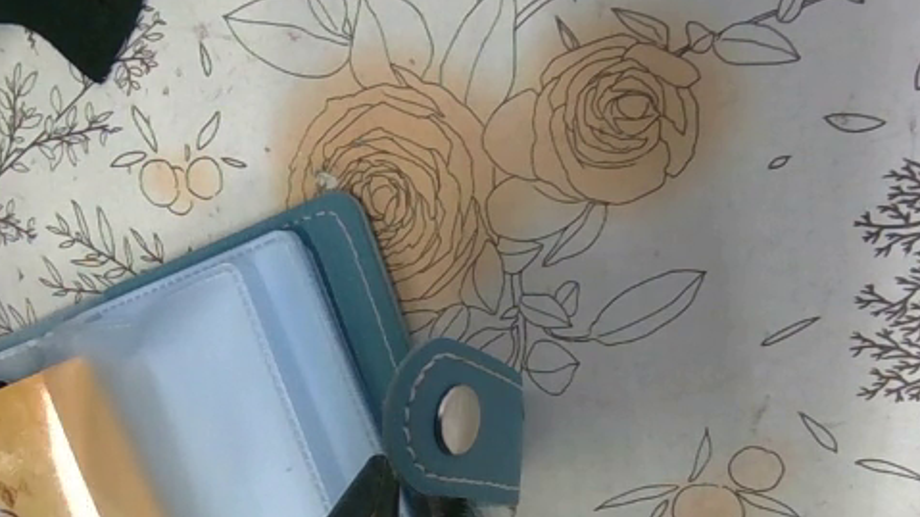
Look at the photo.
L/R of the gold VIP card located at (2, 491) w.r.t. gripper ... Left
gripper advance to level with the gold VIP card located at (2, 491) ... 0.3 in
